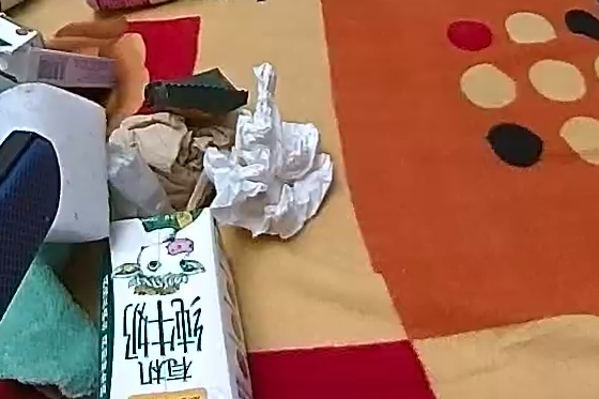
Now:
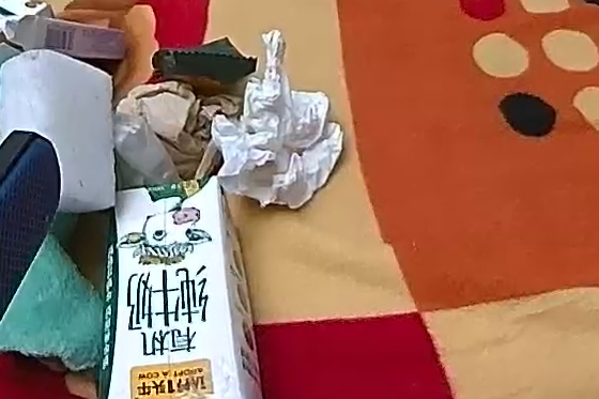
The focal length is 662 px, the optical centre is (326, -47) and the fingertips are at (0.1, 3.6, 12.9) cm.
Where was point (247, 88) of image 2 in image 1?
[239, 120]
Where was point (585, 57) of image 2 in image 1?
[571, 87]
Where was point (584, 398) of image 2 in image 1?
out of view
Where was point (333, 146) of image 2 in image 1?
[323, 176]
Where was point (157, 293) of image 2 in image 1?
[152, 324]
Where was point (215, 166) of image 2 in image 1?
[207, 197]
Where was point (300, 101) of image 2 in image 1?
[290, 133]
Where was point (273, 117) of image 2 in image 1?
[264, 149]
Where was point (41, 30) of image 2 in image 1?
[33, 61]
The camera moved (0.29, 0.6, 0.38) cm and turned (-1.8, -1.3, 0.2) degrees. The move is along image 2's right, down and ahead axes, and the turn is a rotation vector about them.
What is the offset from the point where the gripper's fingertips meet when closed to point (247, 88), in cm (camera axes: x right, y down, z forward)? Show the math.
Match in image 1: (239, 120)
Lens distortion: too large to triangulate
Depth ≈ 28.1 cm
Right of the camera = (x - centre x) × depth / focal length = (247 - 326) × 28.1 / 662 = -3.4 cm
Down from the camera = (y - centre y) × depth / focal length = (88 - (-47)) × 28.1 / 662 = 5.7 cm
Offset = (right, down, depth) - fingertips = (-3.4, 5.7, 28.1) - (0.1, 3.6, 12.9) = (-3.5, 2.1, 15.2) cm
Is that point where the fingertips would close? no
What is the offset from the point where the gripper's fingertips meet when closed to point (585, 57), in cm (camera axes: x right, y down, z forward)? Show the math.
Match in image 1: (571, 87)
Lens distortion: too large to triangulate
Depth ≈ 34.4 cm
Right of the camera ≈ 14.3 cm
Down from the camera ≈ 5.7 cm
Offset = (right, down, depth) - fingertips = (14.3, 5.7, 34.4) - (0.1, 3.6, 12.9) = (14.2, 2.1, 21.5) cm
Is that point where the fingertips would close? no
